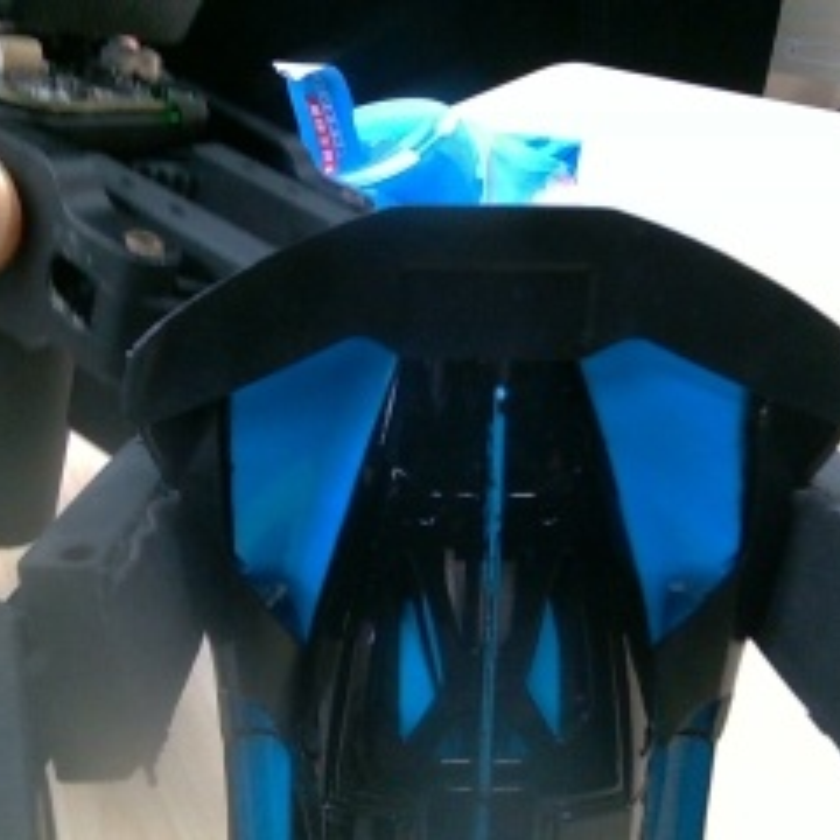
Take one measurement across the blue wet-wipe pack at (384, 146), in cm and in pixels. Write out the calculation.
Physical size: about 13.0 cm
Edges: (294, 119), (538, 193)
Apparent size = sqrt((538 - 294)^2 + (193 - 119)^2) = 255 px
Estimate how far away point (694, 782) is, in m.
0.08
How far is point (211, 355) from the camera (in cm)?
6.7
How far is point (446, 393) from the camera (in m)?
0.07
